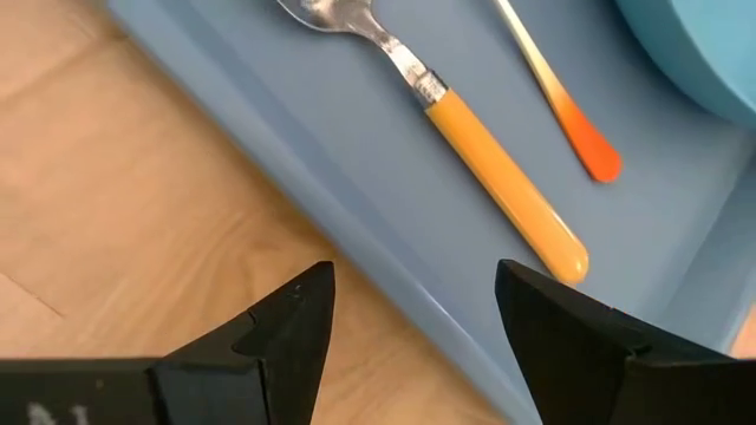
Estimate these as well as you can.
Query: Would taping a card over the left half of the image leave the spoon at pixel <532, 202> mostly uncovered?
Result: yes
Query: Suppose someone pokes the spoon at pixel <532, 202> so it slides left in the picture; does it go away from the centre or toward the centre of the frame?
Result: toward the centre
